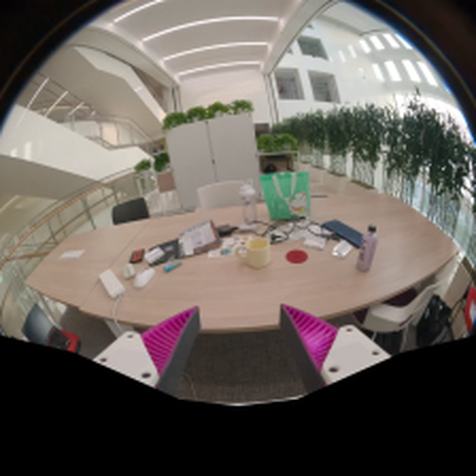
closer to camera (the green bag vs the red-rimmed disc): red-rimmed disc
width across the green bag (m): 0.25
